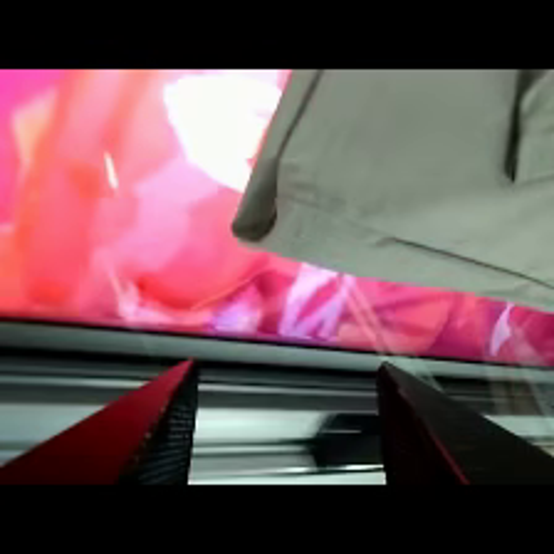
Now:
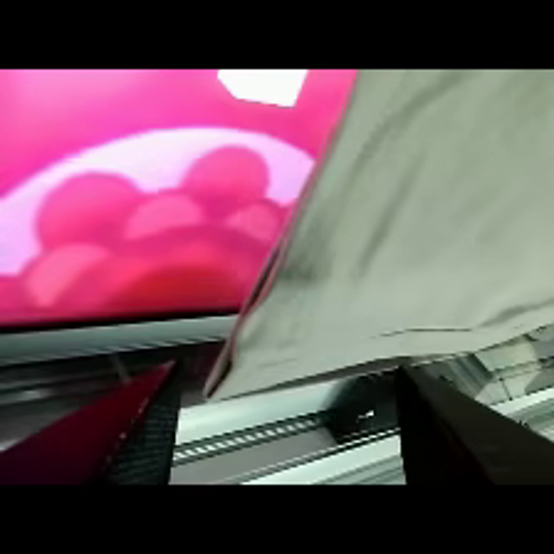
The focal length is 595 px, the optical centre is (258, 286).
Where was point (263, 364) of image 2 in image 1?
moved
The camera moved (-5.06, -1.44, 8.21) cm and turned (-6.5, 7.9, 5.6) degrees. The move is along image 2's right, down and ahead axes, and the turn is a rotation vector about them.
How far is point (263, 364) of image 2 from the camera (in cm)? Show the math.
Match in image 1: it moved, so can't triangulate
Estimated depth: about 23.2 cm
